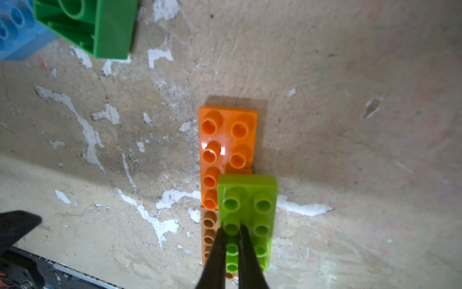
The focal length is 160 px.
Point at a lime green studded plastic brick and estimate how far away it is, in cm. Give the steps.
Location: (247, 193)
Edge pixels: (220, 223), (273, 223)
Size in the image = 273 - 220 = 53 px
Physical size ≈ 3.0 cm
Depth = focal length * physical size / size in the image = 160 * 3.0 / 53 = 9.1 cm
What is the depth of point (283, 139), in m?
0.093
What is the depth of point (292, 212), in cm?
11.0
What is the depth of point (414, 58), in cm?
6.9
